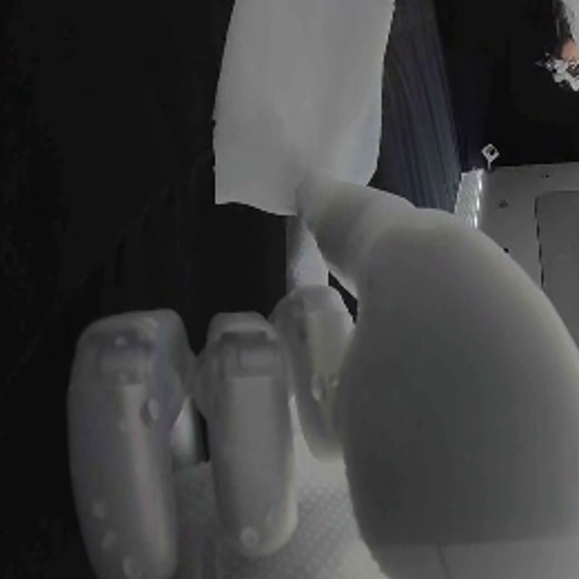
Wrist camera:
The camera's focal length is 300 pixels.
Estimate depth: the point at column 134, row 207. -> Depth: 509 mm.
The point at column 176, row 174 is how far from the camera? -> 566 mm.
For this image, determine the depth of the point at column 145, row 183. -> Around 522 mm.
Depth to the point at column 187, row 160, please. -> I'd estimate 582 mm.
Please compute the straight-line distance between the point at column 187, row 160 and the point at column 176, row 174. -> Around 35 mm.
What is the Euclidean distance between the point at column 145, row 183 and the point at column 134, row 207? -> Just about 42 mm.
